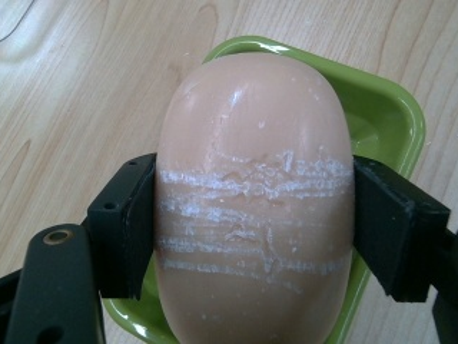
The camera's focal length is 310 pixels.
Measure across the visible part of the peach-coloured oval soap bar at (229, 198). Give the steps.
Real size ~ 5.1 cm
Opposite edges: (156, 198), (352, 198)
Size in the image = 352 - 156 = 196 px
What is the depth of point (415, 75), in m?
0.15
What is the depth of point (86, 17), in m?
0.19
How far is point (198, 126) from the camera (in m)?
0.08
